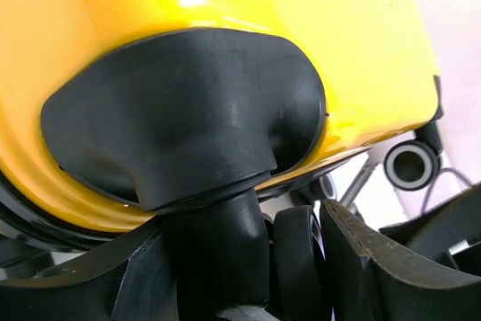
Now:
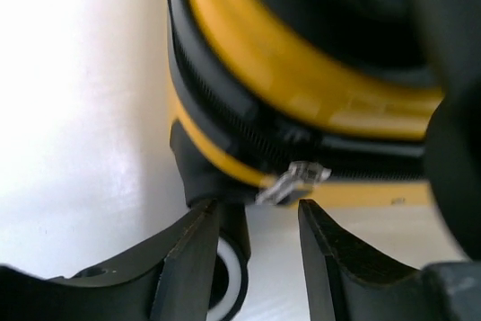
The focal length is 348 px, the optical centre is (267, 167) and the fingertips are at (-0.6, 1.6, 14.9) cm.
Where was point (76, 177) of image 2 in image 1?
out of view
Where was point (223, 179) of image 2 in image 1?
[22, 249]
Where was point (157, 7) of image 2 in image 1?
out of view
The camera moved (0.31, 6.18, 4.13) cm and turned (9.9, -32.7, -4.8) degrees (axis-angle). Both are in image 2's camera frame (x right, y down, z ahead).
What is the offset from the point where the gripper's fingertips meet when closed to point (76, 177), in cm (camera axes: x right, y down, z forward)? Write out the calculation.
In image 1: out of view, so can't triangulate
Depth ≈ 20.4 cm
Right of the camera = (x − centre x) × depth ÷ focal length = (76 − 267) × 20.4 ÷ 348 = -11.2 cm
Down from the camera = (y − centre y) × depth ÷ focal length = (177 − 167) × 20.4 ÷ 348 = 0.6 cm
Offset = (right, down, depth) − fingertips = (-11.2, 0.6, 20.4) − (-0.6, 1.6, 14.9) = (-10.6, -1.0, 5.5) cm
Between the fingers? no
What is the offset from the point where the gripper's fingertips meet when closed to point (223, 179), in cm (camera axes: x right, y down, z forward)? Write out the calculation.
In image 1: (22, 249)
Lens distortion: small
Corrected for the turn = (22, 249) rotated by (-9.9, 32.7, 4.8) degrees = (240, 284)
Disparity in y = 284 − 179 = 105 px
Pixels from centre = 284 − 167 = 117 px
Depth = (focal length × move down − pixels from centre × move ahead) ÷ disparity = (348 × 6.18 − 117 × 4.13) ÷ 105 = (2150.64 − 483.21) ÷ 105 = 1667.43 ÷ 105 = 15.9 cm
Right of the camera = (x − centre x) × depth ÷ focal length = (223 − 267) × 15.9 ÷ 348 = -2.0 cm
Down from the camera = (y − centre y) × depth ÷ focal length = (179 − 167) × 15.9 ÷ 348 = 0.5 cm
Offset = (right, down, depth) − fingertips = (-2.0, 0.5, 15.9) − (-0.6, 1.6, 14.9) = (-1.4, -1.1, 1.0) cm
Between the fingers? maybe
